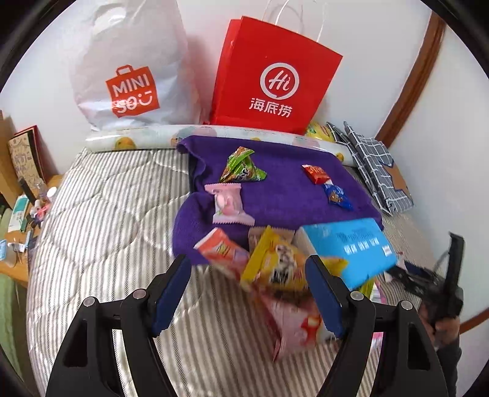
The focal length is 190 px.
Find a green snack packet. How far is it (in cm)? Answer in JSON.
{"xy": [240, 168], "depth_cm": 26.6}
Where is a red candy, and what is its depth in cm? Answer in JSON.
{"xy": [316, 174], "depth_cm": 34.4}
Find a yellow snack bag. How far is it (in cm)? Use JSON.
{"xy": [275, 264], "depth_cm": 14.7}
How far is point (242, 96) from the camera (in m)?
0.330
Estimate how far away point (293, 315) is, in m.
0.132
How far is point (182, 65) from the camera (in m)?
0.230
